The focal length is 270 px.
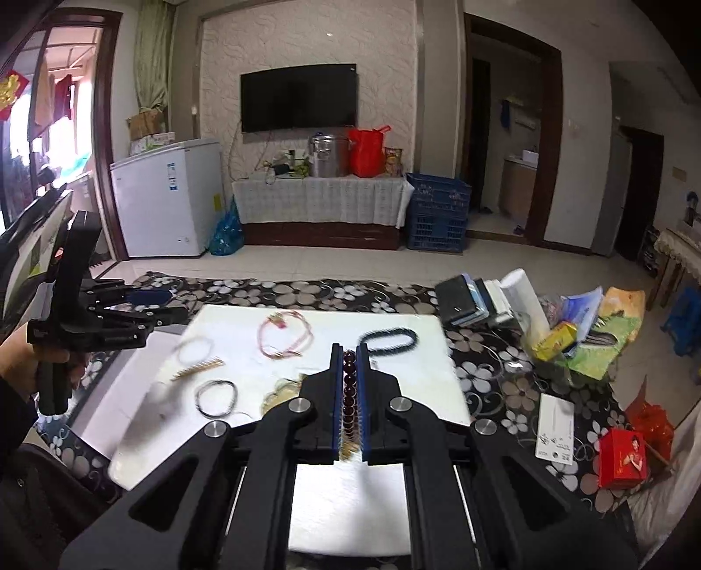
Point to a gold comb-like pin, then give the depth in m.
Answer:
(197, 368), 0.262 m

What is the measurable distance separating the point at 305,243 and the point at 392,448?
1.838m

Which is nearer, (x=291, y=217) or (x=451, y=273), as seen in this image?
(x=451, y=273)

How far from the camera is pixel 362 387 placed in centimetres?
9.0

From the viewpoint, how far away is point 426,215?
1713 mm

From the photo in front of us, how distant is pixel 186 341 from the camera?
0.976 feet

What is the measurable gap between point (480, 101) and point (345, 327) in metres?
3.345

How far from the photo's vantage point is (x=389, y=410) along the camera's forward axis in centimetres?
7.6

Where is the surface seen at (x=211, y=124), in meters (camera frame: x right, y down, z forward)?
(-1.115, -1.351, 1.729)

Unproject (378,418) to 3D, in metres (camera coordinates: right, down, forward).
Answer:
(0.010, 0.040, 0.076)

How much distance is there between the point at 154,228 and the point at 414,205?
6.119 feet

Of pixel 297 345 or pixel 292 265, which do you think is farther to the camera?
pixel 292 265

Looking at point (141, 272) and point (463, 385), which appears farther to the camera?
point (141, 272)

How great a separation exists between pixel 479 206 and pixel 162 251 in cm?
332.0

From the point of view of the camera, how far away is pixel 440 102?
1549mm

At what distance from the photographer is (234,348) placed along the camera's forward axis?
0.963 feet

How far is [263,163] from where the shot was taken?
1.917 m

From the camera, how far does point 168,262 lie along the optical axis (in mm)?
1677
